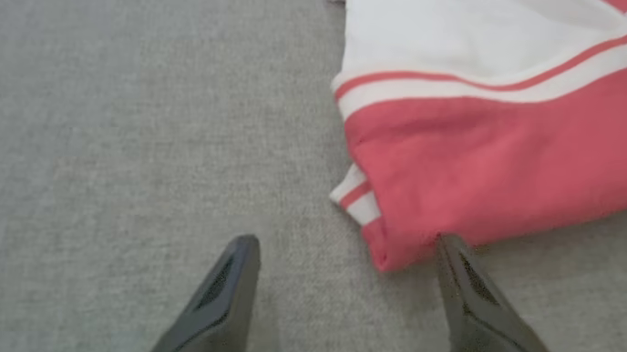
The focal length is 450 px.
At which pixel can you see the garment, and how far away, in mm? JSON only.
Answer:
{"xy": [581, 128], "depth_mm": 127}

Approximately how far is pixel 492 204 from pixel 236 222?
0.214 ft

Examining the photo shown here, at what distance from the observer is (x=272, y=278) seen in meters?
0.107

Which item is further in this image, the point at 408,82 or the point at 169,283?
the point at 408,82

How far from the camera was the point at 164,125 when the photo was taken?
14.4 cm

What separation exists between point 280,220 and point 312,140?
3.3cm

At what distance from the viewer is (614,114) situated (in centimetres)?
13.1

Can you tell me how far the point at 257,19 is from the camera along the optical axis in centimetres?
19.8

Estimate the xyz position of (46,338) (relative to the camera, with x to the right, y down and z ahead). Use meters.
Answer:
(-0.057, 0.035, 0.095)

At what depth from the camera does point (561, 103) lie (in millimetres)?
137

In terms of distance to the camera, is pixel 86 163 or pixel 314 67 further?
pixel 314 67

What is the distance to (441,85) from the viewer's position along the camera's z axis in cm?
12.9

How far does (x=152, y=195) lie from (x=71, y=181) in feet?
0.076

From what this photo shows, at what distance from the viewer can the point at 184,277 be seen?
0.107 meters

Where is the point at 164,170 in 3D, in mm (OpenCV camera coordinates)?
(-42, -1, 130)

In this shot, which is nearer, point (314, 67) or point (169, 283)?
point (169, 283)

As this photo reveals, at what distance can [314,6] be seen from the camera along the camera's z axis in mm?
212

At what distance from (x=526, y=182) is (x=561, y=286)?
0.096 ft
